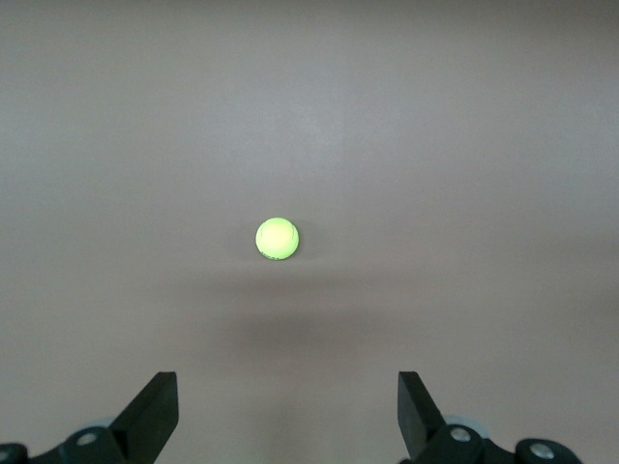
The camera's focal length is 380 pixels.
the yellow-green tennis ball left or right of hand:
Left
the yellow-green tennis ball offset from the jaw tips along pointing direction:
0.413 m
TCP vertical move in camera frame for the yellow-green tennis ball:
Up
